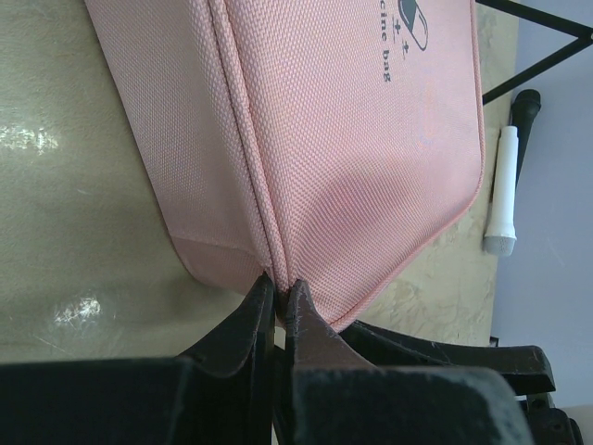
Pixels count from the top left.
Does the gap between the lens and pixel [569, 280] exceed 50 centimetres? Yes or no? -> Yes
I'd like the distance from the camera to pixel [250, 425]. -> 5.9 centimetres
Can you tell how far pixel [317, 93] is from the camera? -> 13.0 centimetres
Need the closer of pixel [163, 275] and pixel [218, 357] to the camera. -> Pixel [218, 357]
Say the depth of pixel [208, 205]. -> 15.1 centimetres
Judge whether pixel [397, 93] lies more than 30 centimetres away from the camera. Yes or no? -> No
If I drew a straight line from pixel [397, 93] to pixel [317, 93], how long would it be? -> 5.9 centimetres
